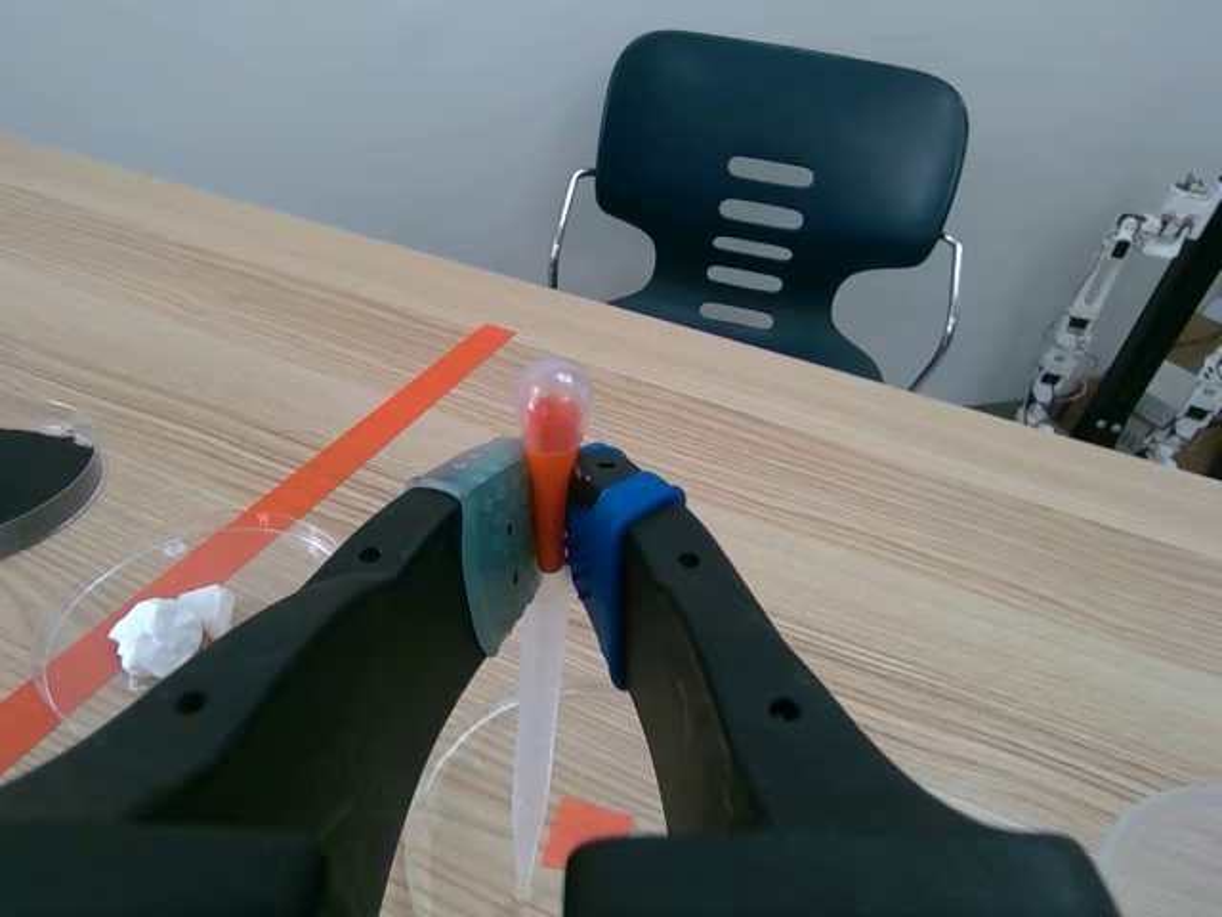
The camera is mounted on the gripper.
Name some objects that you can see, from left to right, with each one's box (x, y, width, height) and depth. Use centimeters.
- clear petri dish: [0, 394, 105, 164]; 28.5 cm
- clear petri dish: [32, 520, 304, 216]; 22.3 cm
- crumpled white tissue: [109, 585, 126, 93]; 22.2 cm
- clear petri dish: [403, 684, 263, 233]; 19.8 cm
- dark blue plastic chair: [550, 31, 418, 357]; 95.7 cm
- clear petri dish: [1100, 787, 122, 130]; 12.7 cm

